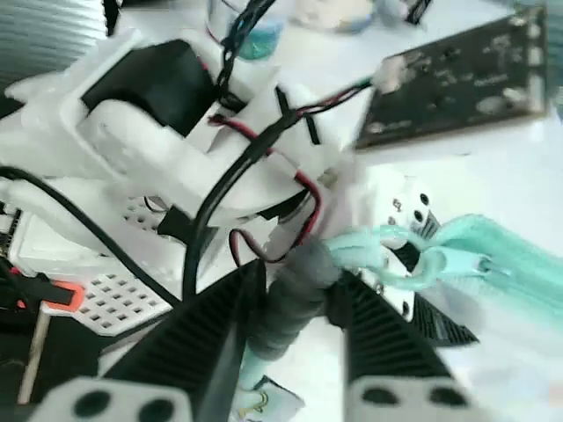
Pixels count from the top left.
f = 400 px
Operator: Give the depth of the point at (162, 393) relative to the camera. Use m.
Robot: 0.074 metres
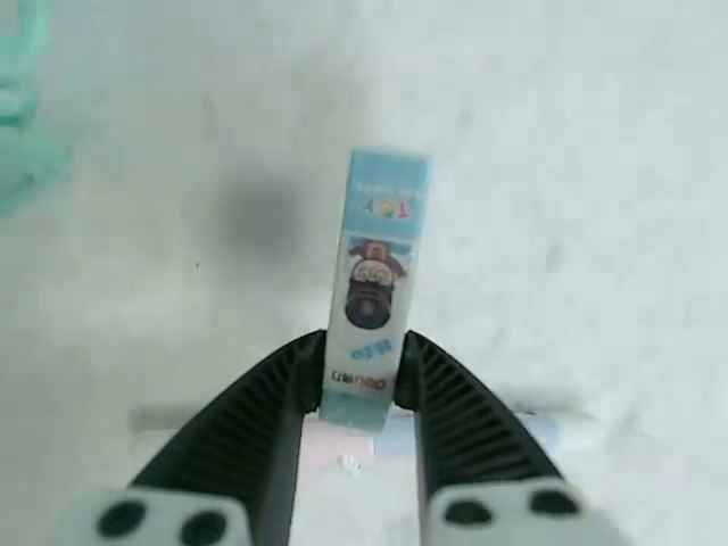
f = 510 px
Operator: Give the depth of the point at (555, 412) relative to the camera. Use m.
Robot: 0.164 metres
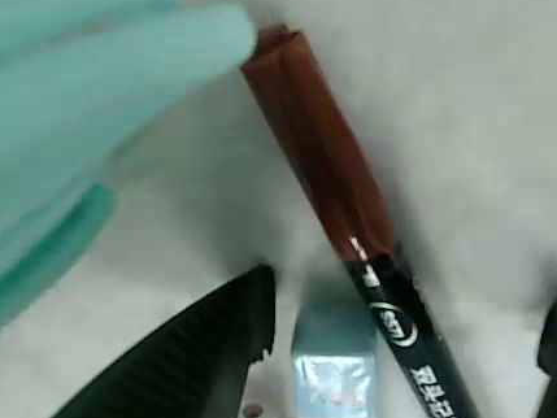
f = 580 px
Operator: Give the depth of the small light-blue eraser at (331, 386) relative to the camera. Use m.
Robot: 0.126 metres
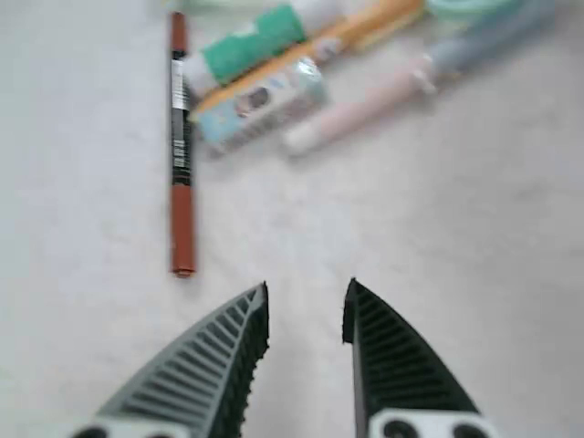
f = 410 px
Operator: Give the depth of the green-and-white marker at (252, 46) relative to the camera. Use m.
Robot: 0.194 metres
